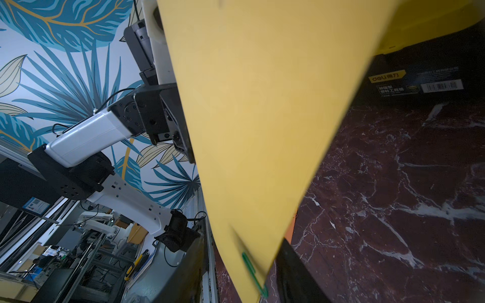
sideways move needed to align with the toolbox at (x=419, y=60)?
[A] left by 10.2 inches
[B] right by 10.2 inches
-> [B]
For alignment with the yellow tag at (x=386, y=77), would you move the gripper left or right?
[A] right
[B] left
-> [A]
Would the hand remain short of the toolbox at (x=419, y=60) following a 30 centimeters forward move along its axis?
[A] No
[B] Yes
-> [A]
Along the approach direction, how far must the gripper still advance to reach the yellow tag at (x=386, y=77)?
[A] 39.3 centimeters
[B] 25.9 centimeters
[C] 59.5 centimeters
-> [B]
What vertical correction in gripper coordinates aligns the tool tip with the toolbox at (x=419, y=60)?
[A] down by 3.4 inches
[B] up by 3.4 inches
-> [B]
